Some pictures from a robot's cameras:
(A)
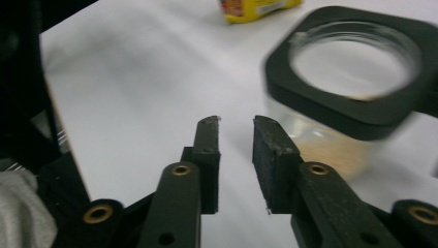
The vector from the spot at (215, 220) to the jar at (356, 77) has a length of 17.4 cm.
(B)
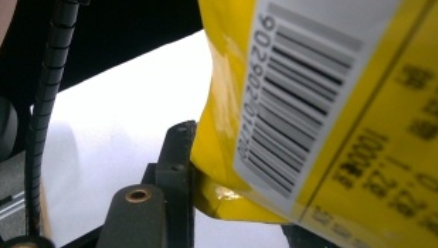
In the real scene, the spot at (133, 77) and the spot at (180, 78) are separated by 6.1 cm, point to point.
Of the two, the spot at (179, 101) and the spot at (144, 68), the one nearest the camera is the spot at (179, 101).
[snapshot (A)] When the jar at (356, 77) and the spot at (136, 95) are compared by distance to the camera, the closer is the jar at (356, 77).
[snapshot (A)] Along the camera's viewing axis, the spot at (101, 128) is 24.4 cm out.
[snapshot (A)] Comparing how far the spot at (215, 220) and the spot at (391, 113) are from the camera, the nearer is the spot at (391, 113).
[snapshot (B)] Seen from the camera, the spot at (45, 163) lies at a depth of 28.6 cm.
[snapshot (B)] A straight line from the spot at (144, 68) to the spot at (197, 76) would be 7.5 cm long.
